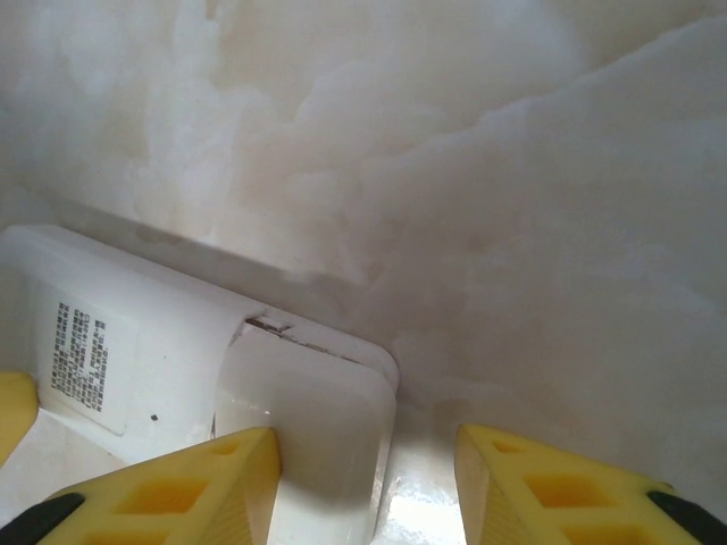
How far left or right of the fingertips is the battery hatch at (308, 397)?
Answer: 1.2 centimetres left
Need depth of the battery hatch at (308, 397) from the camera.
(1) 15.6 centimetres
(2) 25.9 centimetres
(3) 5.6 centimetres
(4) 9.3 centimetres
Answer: 4
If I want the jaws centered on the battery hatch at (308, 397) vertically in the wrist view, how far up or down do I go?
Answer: 0.9 centimetres up
